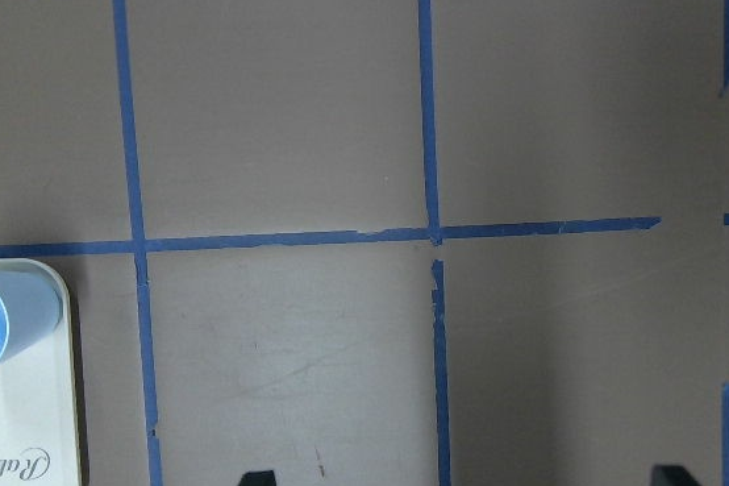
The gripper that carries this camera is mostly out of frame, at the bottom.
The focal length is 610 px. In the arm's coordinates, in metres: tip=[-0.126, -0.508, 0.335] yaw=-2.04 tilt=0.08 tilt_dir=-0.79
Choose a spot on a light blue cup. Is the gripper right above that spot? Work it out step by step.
Light blue cup: pixel (24, 306)
Spot straight below the gripper: (421, 316)
Gap right in the image ≈ -0.285 m
Gap up in the image ≈ 0.020 m
Image right, in the arm's axes = (cos(yaw), sin(yaw)) = (cos(-2.04), sin(-2.04)) = (-0.452, -0.892)
Image up, in the arm's axes = (-sin(yaw), cos(yaw)) = (0.892, -0.452)
Move = gap right × image right + gap up × image up = -0.285 × (-0.452, -0.892) + 0.020 × (0.892, -0.452) = (0.147, 0.245) m
New position = tip + move = (-0.126, -0.508) + (0.147, 0.245) = (0.021, -0.263) m
Distance to move = √(0.147² + 0.245²) = 0.286 m
Lined up (within 0.02 m)? 0.286 ≥ 0.02, so no
